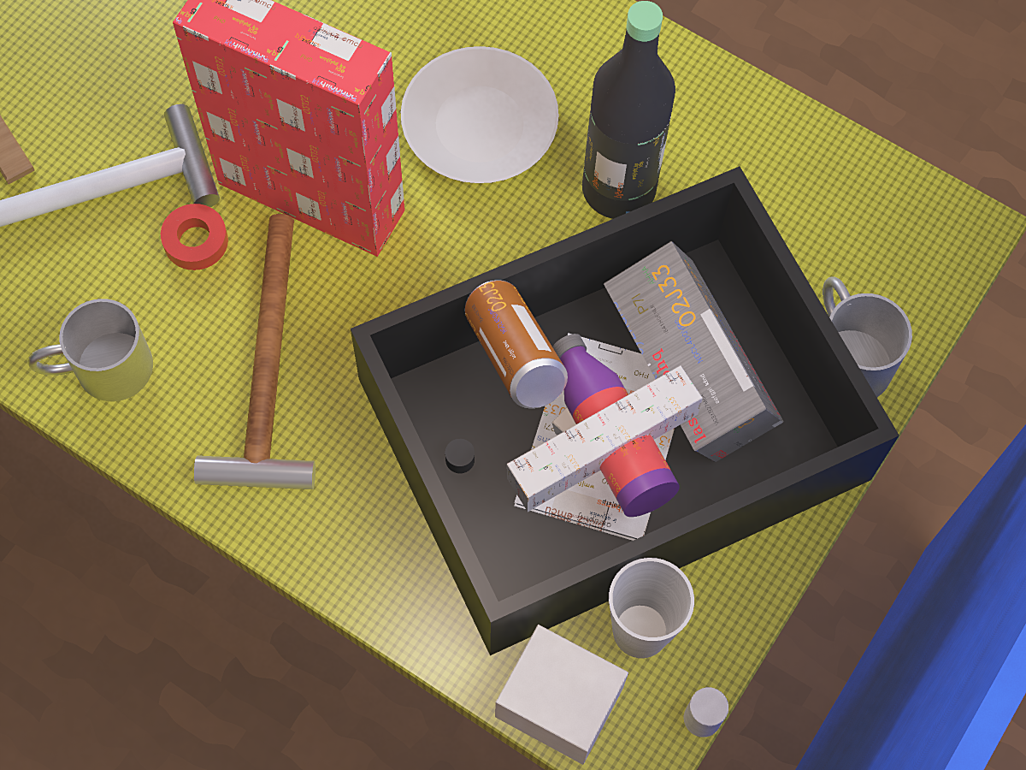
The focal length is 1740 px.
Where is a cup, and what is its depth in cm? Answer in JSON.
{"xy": [649, 606], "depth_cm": 159.3}
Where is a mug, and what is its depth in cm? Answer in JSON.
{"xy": [100, 351], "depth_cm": 168.2}
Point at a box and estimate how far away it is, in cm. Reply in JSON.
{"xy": [560, 694], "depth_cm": 150.2}
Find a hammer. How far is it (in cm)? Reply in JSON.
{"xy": [263, 385], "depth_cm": 164.9}
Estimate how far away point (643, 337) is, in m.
1.621
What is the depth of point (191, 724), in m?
2.489
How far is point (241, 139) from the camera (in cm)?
163.9
